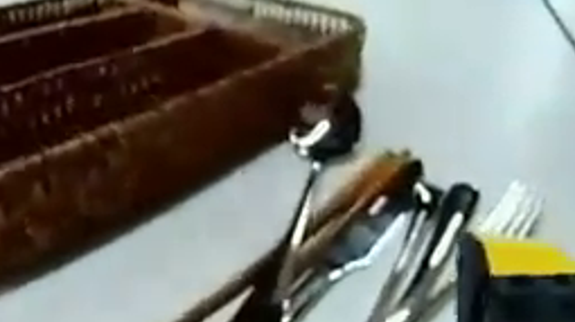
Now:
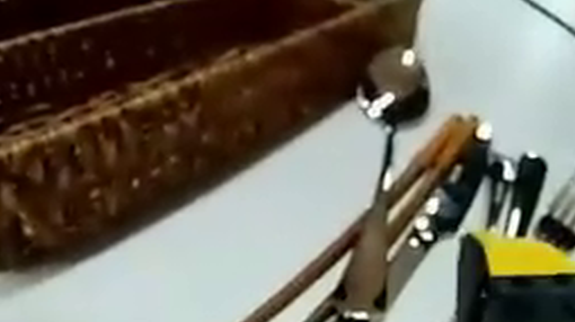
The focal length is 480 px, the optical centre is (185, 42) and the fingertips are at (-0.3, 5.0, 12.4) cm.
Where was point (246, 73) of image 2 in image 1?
[165, 121]
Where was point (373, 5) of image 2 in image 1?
[303, 49]
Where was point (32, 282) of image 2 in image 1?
out of view
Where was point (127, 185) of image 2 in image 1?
[58, 222]
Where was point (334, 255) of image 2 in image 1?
[239, 286]
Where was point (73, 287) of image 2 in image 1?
[2, 309]
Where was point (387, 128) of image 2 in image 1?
[314, 164]
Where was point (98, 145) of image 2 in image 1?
[30, 187]
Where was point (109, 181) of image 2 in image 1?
[41, 218]
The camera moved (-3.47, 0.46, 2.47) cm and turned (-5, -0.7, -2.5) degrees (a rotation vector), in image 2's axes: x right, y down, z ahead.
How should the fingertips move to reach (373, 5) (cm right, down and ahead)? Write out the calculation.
Match in image 1: (303, 49)
Lens distortion: too large to triangulate
Estimated depth ≈ 26.7 cm
Right of the camera ≈ 11.1 cm
Down from the camera ≈ -2.2 cm
From the fingertips = (right, down, depth) - fingertips = (11.1, -2.2, 26.7) - (-0.3, 5.0, 12.4) = (11.4, -7.2, 14.3) cm
Would closing now pinch that exact spot? no
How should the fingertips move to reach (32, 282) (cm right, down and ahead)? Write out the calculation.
Match in image 1: out of view, so can't triangulate
Estimated depth ≈ 14.5 cm
Right of the camera ≈ -5.3 cm
Down from the camera ≈ 8.3 cm
From the fingertips = (right, down, depth) - fingertips = (-5.3, 8.3, 14.5) - (-0.3, 5.0, 12.4) = (-5.0, 3.3, 2.1) cm
Would closing now pinch that exact spot? no
